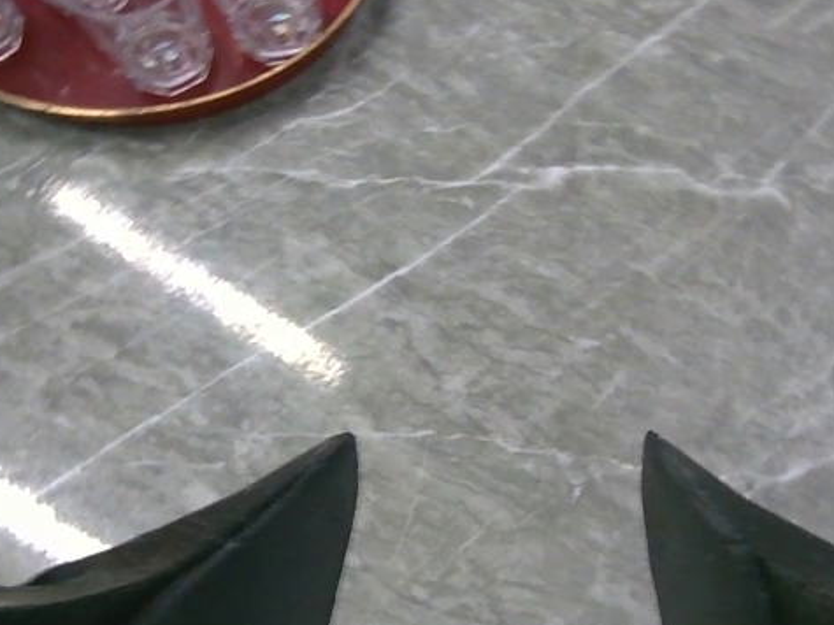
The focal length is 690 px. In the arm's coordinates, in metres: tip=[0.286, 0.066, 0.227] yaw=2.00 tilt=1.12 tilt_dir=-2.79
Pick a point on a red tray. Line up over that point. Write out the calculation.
Red tray: pixel (57, 76)
Where the gripper would land: (451, 500)
Gap right in the image ≈ -0.220 m
Gap up in the image ≈ 0.224 m
Image right, in the arm's axes = (cos(yaw), sin(yaw)) = (cos(2.00), sin(2.00)) = (-0.416, 0.909)
Image up, in the arm's axes = (-sin(yaw), cos(yaw)) = (-0.909, -0.416)
Move = gap right × image right + gap up × image up = -0.220 × (-0.416, 0.909) + 0.224 × (-0.909, -0.416) = (-0.112, -0.293) m
Goal = tip + move = (0.286, 0.066) + (-0.112, -0.293) = (0.174, -0.227) m
Distance to move = √((-0.112)² + (-0.293)²) = 0.314 m
Lined up to begin with (within 0.02 m)? 0.314 ≥ 0.02, so no
